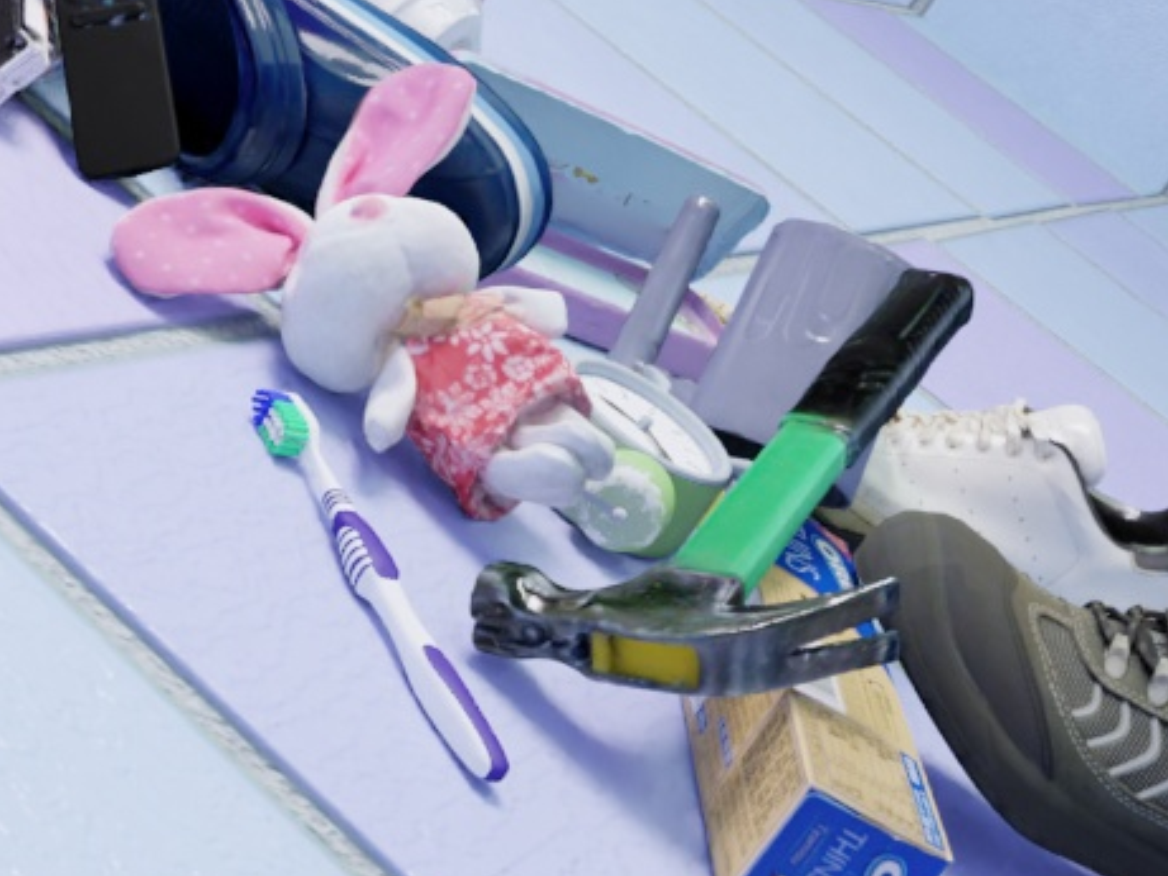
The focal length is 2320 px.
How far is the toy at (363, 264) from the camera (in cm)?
84.9
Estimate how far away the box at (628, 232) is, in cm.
109.7
